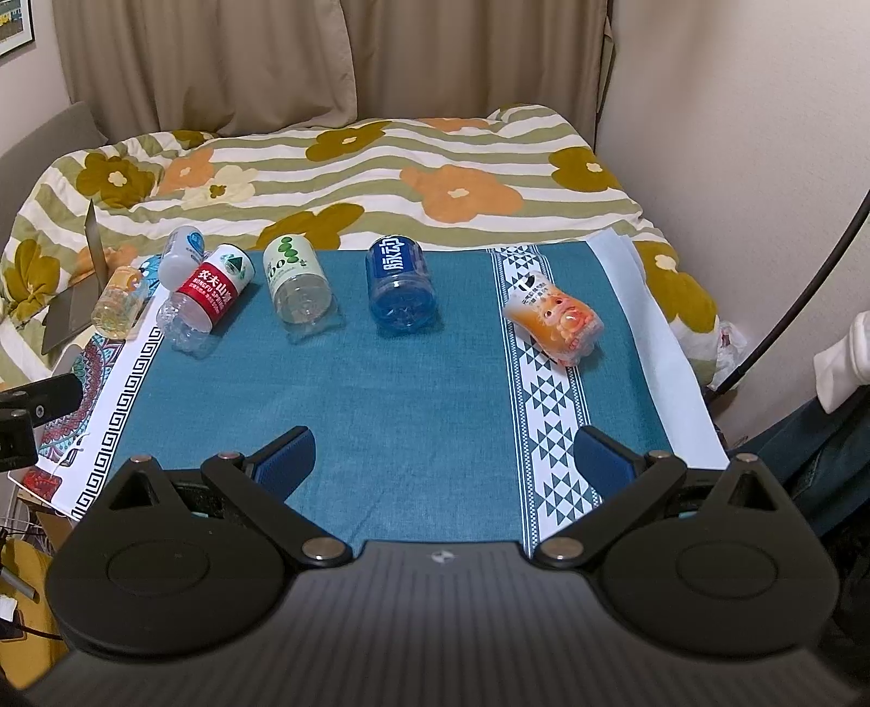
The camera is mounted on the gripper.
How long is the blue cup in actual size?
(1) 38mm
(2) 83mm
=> 2
